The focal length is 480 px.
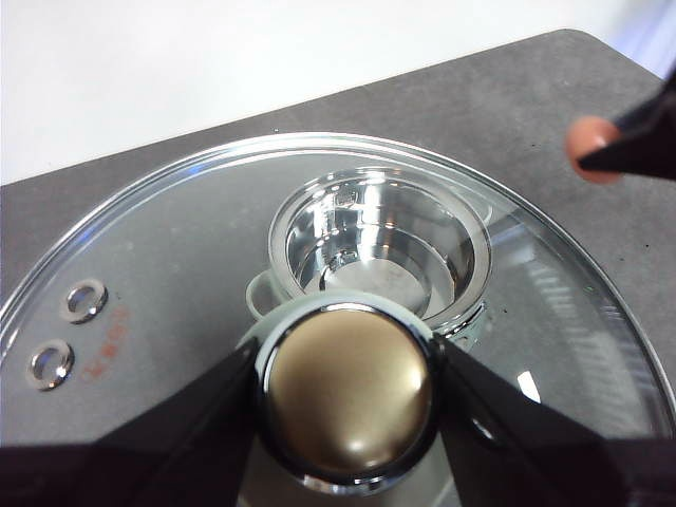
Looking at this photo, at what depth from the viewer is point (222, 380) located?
4.01 inches

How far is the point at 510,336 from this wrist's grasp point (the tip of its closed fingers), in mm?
464

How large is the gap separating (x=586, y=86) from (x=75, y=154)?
3.065 feet

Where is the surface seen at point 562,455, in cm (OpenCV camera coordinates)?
(3.0, 2.8, 6.6)

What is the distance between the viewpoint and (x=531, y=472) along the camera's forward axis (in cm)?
7.3

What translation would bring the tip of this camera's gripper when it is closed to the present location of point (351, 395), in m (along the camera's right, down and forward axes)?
(0.001, 0.004, -0.030)

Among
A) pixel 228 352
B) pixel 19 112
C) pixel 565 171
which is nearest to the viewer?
pixel 228 352

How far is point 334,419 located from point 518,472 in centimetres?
3.8

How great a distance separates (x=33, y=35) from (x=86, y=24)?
2.59 inches

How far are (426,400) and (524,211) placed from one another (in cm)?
12.3

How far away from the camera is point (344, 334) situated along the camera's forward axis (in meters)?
0.110

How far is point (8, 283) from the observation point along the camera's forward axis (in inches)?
24.88

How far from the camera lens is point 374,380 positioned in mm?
105

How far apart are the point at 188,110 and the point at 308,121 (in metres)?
0.204

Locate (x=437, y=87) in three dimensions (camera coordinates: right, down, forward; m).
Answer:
(0.179, -0.325, 0.936)

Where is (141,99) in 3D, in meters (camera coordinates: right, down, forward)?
(-0.319, -0.241, 0.752)

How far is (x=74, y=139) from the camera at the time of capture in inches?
29.34

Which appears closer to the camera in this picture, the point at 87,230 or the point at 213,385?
the point at 213,385

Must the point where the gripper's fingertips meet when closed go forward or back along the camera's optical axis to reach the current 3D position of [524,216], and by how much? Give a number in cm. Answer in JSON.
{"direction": "forward", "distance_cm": 7.1}

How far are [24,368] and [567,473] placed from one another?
20.8 cm

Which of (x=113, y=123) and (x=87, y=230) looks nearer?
(x=87, y=230)

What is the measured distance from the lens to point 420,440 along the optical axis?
10.4 cm

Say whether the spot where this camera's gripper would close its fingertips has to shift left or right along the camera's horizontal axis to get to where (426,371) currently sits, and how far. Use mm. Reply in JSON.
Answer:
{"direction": "right", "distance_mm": 19}

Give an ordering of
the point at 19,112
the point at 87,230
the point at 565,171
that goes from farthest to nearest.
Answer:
1. the point at 565,171
2. the point at 19,112
3. the point at 87,230

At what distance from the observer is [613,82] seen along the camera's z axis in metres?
0.952

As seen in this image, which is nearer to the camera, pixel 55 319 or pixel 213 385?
pixel 213 385

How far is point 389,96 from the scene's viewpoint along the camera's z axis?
35.86 inches
